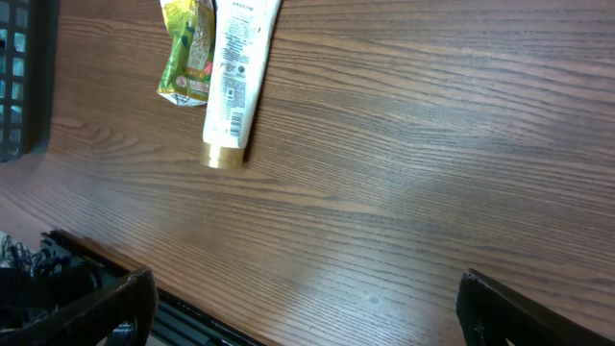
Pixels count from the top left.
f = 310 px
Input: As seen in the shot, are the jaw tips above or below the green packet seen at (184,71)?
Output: The jaw tips appear below the green packet seen at (184,71) in the shot.
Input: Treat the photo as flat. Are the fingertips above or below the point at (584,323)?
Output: The fingertips appear above the point at (584,323) in the photo.
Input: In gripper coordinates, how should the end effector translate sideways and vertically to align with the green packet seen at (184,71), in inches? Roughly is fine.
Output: 5 inches to the left, 1 inch up.
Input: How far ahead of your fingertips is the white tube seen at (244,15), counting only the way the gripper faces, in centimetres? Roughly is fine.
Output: 29 centimetres.
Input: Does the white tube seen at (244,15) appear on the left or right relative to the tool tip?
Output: Left.
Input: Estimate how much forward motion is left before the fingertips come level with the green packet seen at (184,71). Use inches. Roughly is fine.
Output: 12 inches.
